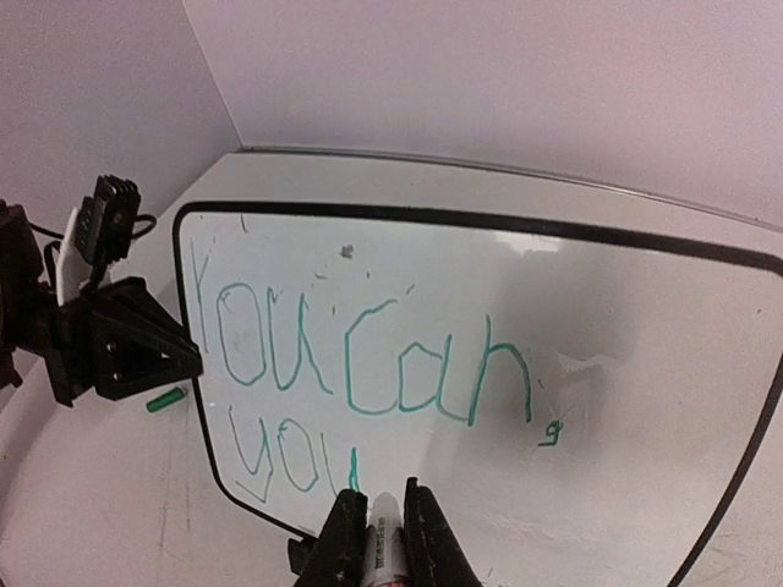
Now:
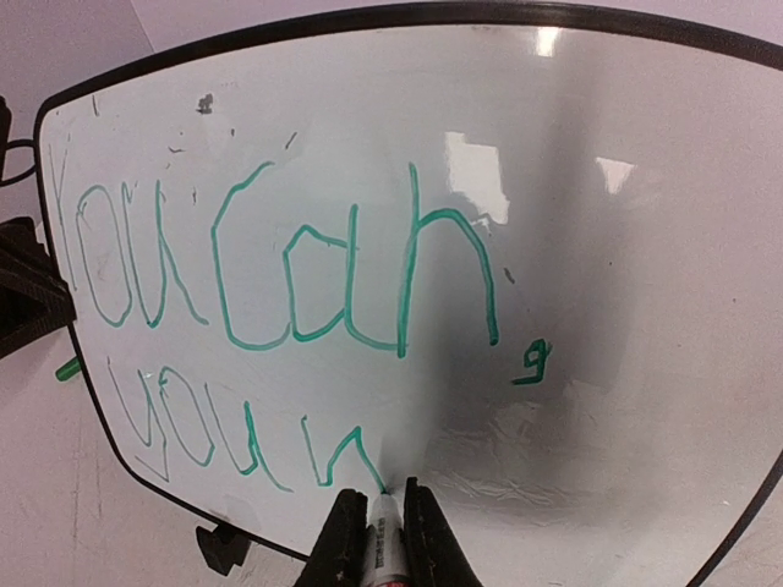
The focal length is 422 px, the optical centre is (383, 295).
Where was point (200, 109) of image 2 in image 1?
[342, 253]
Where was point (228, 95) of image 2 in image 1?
[365, 249]
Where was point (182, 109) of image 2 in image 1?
[327, 249]
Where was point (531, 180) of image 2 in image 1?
[557, 331]
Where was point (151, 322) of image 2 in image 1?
[281, 387]
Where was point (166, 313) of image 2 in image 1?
[297, 383]
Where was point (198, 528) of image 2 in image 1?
[290, 539]
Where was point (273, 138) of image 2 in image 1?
[398, 285]
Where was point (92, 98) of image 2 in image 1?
[240, 217]
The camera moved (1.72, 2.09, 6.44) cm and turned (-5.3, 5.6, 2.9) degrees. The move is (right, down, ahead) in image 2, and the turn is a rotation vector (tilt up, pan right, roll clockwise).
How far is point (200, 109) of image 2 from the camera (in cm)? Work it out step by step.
Match in image 1: (342, 253)
Lens distortion: too large to triangulate
Depth: about 10.4 cm
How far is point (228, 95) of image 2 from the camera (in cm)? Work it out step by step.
Match in image 1: (365, 249)
Lens distortion: too large to triangulate
Depth: about 10.0 cm
